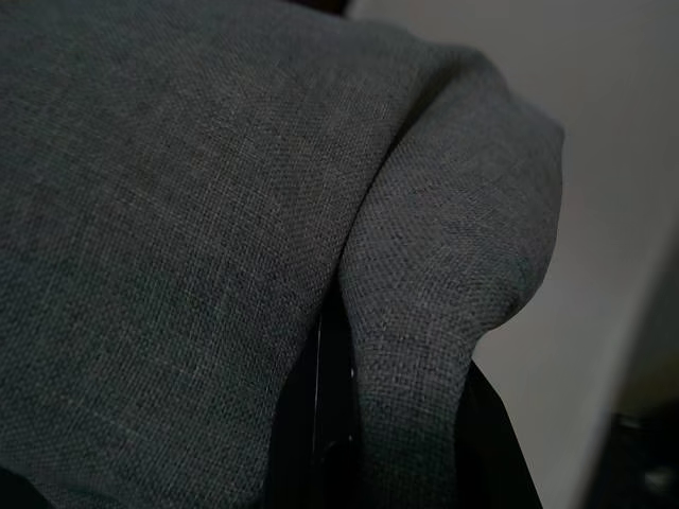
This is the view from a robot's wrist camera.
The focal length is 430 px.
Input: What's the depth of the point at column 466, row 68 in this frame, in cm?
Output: It's about 12.4 centimeters away.
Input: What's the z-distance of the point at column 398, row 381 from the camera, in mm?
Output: Close to 63 millimeters.
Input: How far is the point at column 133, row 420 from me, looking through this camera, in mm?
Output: About 72 millimeters.
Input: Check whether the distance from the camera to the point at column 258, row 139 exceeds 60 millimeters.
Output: yep
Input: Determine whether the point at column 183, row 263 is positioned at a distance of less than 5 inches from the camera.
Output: yep
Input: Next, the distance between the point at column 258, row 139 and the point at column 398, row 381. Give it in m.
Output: 0.054 meters
